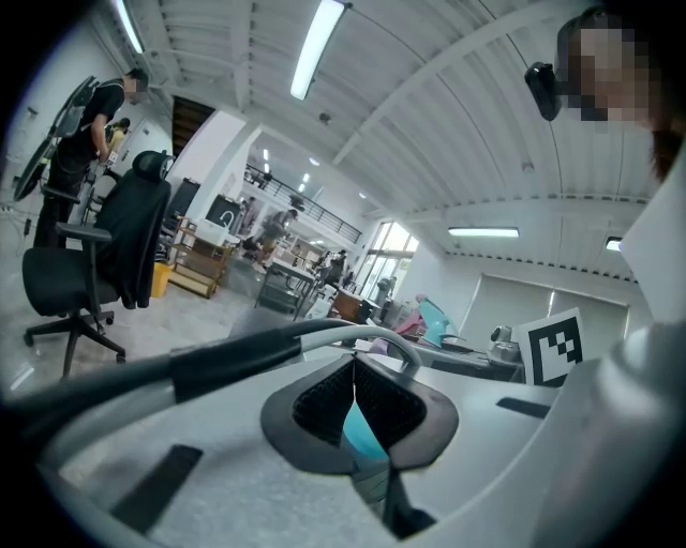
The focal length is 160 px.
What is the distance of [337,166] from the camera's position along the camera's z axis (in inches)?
99.57

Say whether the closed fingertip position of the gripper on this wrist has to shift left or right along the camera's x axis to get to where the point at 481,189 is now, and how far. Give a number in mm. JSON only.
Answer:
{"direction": "right", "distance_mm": 1856}

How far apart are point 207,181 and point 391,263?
4.35 m

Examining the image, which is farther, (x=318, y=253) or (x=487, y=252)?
(x=318, y=253)

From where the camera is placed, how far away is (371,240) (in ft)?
14.72

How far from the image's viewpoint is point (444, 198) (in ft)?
7.61

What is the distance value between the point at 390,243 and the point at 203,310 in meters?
4.24

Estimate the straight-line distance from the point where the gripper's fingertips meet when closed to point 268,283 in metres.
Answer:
2.58

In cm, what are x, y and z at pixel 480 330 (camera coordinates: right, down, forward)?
(301.5, 127.4, 293.1)

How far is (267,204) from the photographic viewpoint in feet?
14.09

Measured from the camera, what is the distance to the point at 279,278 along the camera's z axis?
104.37 inches

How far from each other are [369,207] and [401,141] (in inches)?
107.59

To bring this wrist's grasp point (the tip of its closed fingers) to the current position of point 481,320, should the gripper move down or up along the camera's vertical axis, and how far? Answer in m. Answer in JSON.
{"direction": "down", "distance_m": 1.015}

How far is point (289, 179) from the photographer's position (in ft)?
13.84

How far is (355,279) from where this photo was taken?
178.78 inches

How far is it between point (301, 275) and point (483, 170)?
9.547 ft

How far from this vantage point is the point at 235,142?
5.938 feet

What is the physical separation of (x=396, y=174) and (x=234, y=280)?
3.19 metres

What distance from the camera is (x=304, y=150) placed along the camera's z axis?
2.29 metres

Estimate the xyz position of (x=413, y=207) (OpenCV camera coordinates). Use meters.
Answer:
(1.357, -1.368, 3.039)

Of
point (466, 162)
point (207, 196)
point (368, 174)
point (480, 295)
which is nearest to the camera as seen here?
point (466, 162)

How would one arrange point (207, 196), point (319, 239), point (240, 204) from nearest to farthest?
point (207, 196), point (240, 204), point (319, 239)

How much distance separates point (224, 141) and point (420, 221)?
14.139 ft

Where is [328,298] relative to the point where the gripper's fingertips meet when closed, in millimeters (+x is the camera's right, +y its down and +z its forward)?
(-66, 25, 402)

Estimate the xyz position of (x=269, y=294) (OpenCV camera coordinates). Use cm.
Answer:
(-119.6, 32.8, 236.5)

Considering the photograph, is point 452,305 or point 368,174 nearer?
point 368,174

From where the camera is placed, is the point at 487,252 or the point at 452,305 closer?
the point at 487,252
